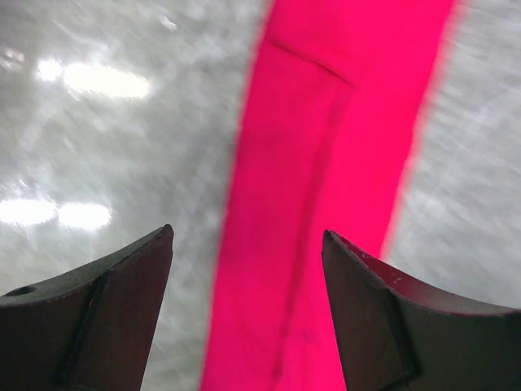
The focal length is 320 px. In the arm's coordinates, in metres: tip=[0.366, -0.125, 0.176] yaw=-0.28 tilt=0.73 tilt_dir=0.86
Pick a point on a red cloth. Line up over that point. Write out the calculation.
Red cloth: at (343, 71)
Going straight down, the gripper lands at: (192, 178)
Offset right in the picture ≈ 0.151 m
Offset up in the picture ≈ 0.103 m
Picture right, in the arm's axes = (cos(yaw), sin(yaw)) = (cos(-0.28), sin(-0.28)) = (0.961, -0.276)
Picture up, in the arm's axes = (-sin(yaw), cos(yaw)) = (0.276, 0.961)
Move = offset right × picture right + offset up × picture up = 0.151 × (0.961, -0.276) + 0.103 × (0.276, 0.961) = (0.174, 0.057) m
New position = tip + move = (0.366, -0.125) + (0.174, 0.057) = (0.540, -0.068) m
Length of the move = √(0.174² + 0.057²) = 0.183 m
Lined up before moving (within 0.02 m)? 0.183 ≥ 0.02, so no
